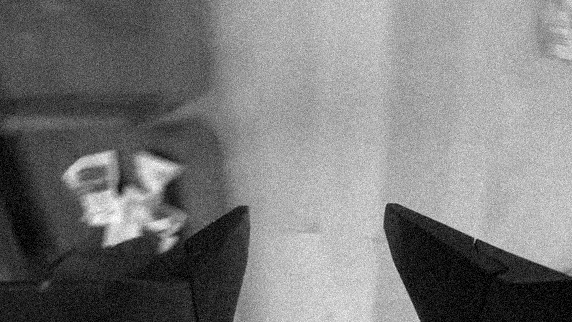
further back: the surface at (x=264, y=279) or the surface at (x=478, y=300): surface at (x=264, y=279)
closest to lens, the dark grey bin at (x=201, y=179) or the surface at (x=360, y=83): surface at (x=360, y=83)
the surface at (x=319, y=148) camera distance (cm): 20.8
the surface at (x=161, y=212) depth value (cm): 23.0
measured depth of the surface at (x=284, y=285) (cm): 24.9
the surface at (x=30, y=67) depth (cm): 21.1
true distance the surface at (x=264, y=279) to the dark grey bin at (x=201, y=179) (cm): 10.3
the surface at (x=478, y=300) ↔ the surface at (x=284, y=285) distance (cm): 20.9
